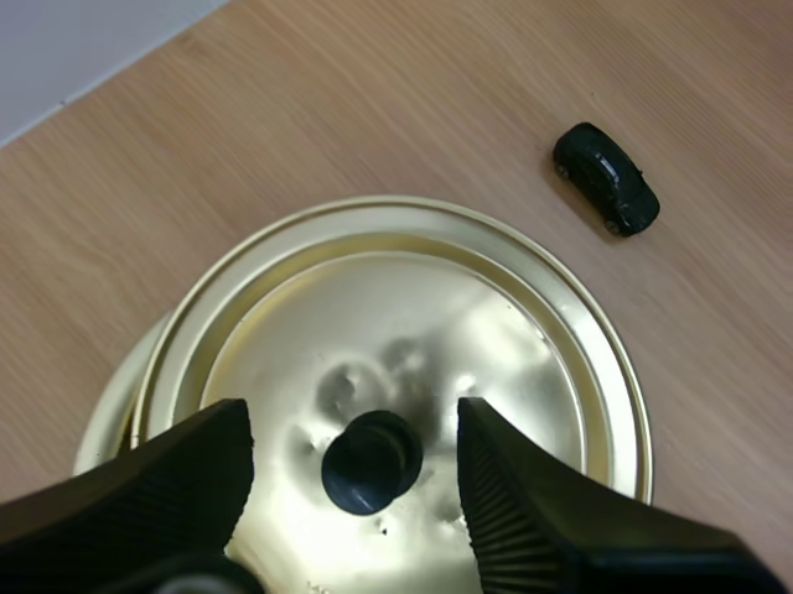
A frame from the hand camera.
* **the small dark car measured width:** 1.1 inches.
* **the small dark car depth estimate:** 10.1 inches.
